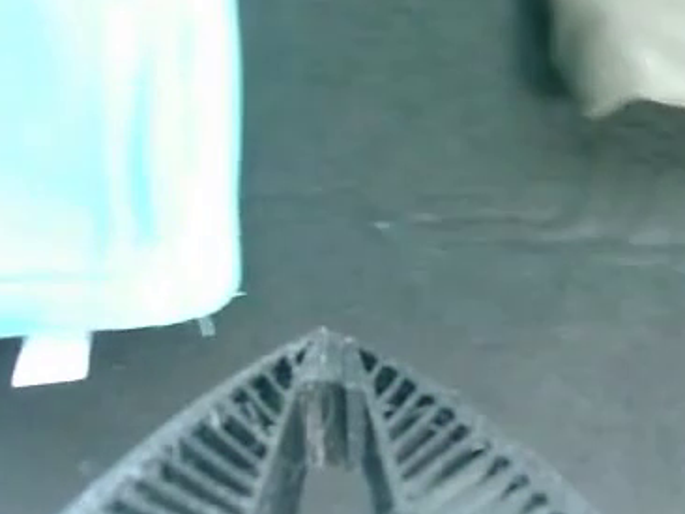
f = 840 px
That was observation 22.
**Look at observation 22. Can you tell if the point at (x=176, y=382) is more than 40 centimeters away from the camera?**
no

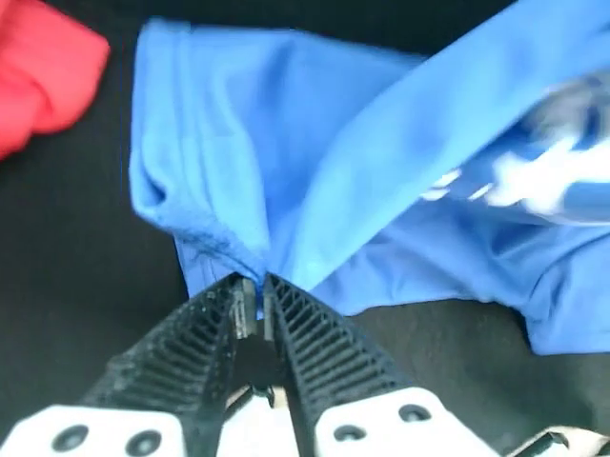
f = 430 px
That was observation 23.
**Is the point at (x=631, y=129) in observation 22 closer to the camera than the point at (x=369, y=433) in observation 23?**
no

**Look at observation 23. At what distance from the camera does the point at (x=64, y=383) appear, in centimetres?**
roughly 29.0 centimeters

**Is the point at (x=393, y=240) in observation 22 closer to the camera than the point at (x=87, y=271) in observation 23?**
yes

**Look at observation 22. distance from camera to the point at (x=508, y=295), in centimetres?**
roughly 23.5 centimeters

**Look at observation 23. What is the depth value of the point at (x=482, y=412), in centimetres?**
roughly 25.7 centimeters

